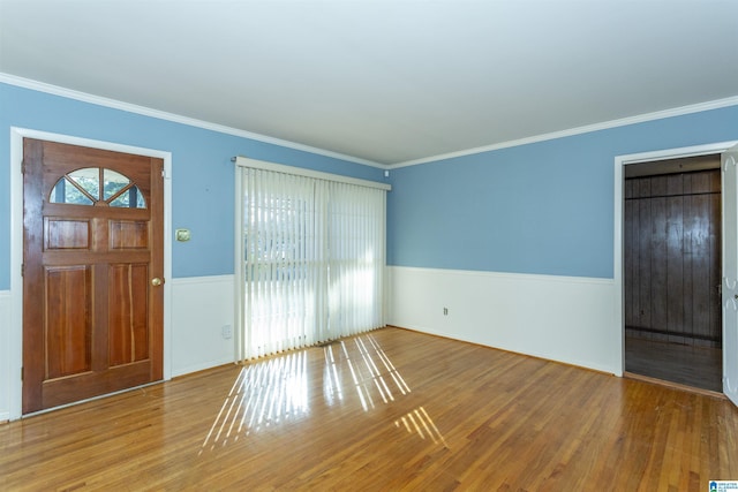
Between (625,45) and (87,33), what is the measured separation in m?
3.51

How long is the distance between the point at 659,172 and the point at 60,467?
7.09m

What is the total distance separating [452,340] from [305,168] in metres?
3.19

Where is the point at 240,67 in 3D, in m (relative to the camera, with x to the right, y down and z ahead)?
(-0.97, -1.35, 2.74)

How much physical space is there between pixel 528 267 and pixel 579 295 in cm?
65

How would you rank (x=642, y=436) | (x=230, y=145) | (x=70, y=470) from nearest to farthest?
(x=70, y=470), (x=642, y=436), (x=230, y=145)

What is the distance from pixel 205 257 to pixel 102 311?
3.42 ft

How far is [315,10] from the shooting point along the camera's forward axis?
2.06 m

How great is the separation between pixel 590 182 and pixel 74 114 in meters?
5.16

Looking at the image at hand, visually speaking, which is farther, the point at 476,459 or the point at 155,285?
the point at 155,285

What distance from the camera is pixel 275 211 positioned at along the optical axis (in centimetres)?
452

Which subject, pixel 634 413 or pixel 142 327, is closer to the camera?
pixel 634 413

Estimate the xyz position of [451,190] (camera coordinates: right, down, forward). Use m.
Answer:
(1.21, -0.81, 5.34)

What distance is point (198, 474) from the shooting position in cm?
220

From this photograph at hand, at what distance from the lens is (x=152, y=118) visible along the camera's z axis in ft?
11.8

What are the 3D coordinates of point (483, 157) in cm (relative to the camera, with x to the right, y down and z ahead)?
(157, -122, 498)

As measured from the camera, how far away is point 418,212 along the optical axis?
577 centimetres

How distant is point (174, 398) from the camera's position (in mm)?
3275

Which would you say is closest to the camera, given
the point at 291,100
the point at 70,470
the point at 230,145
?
the point at 70,470

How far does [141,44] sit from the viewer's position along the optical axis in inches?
95.5

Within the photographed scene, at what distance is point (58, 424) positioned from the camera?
2797mm

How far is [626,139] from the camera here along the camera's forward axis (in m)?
3.84

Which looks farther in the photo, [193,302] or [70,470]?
[193,302]
